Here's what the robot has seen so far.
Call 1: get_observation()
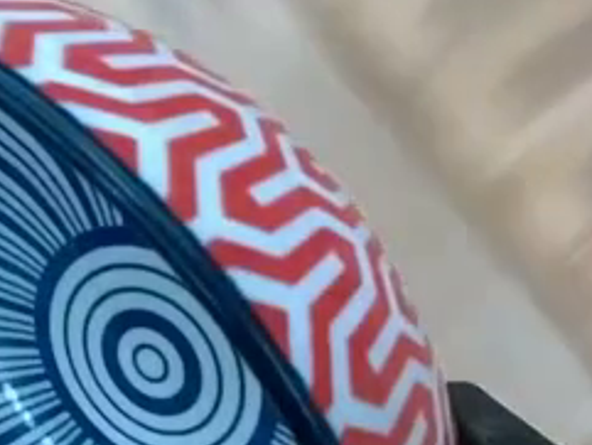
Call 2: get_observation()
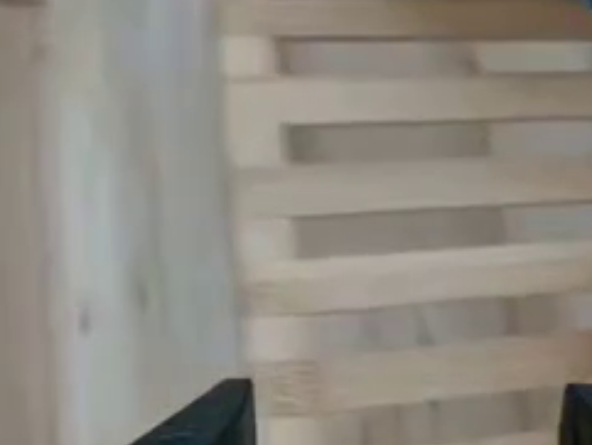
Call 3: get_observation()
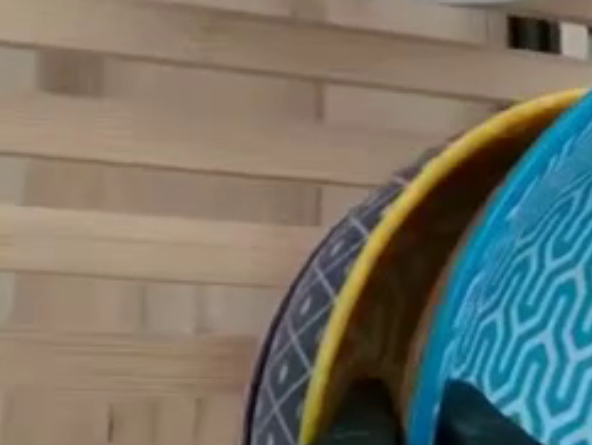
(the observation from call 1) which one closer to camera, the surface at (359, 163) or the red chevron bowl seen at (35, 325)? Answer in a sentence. Comparing the surface at (359, 163) and the red chevron bowl seen at (35, 325), the smaller distance from the camera belongs to the red chevron bowl seen at (35, 325).
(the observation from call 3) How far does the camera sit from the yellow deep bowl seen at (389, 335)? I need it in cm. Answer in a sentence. The distance between the camera and the yellow deep bowl seen at (389, 335) comes out to 10.6 centimetres.
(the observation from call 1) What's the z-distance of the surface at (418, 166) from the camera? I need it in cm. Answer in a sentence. The range from the camera to the surface at (418, 166) is 36.4 centimetres.
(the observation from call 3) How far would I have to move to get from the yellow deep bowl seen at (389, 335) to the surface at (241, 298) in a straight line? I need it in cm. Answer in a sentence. Going straight from the yellow deep bowl seen at (389, 335) to the surface at (241, 298) covers 9.0 centimetres.
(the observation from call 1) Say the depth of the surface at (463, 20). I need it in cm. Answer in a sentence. Relative to the camera, the surface at (463, 20) sits at a depth of 38.6 centimetres.
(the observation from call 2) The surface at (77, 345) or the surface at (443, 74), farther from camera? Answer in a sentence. Of the surface at (77, 345) and the surface at (443, 74), the one with the larger depth is the surface at (77, 345).
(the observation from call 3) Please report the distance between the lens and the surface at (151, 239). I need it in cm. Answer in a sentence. In camera coordinates, the surface at (151, 239) has a depth of 19.2 centimetres.
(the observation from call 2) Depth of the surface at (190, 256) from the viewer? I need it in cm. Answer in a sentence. Judging by eye, the surface at (190, 256) is 39.2 centimetres from the camera.
